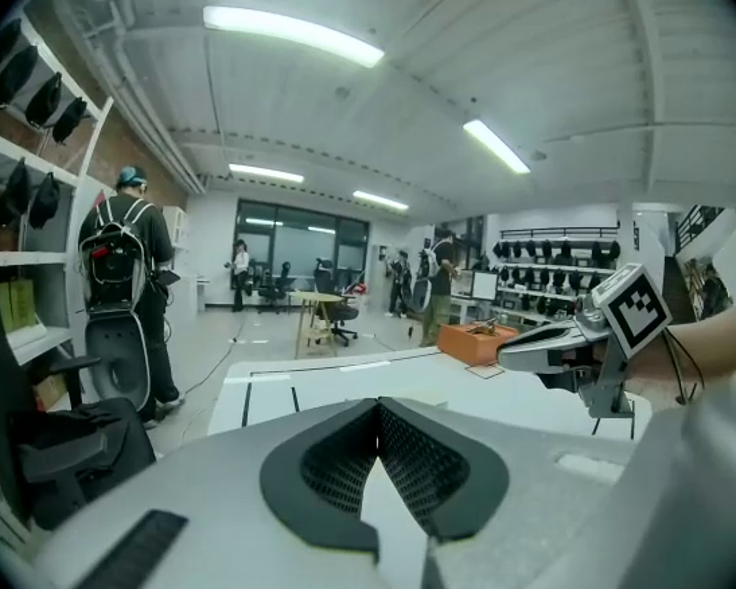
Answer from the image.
the point at 214,229 depth (from camera): 3.8 meters
estimated depth of the point at 222,315: 3.4 meters
depth of the point at 316,152: 2.8 meters
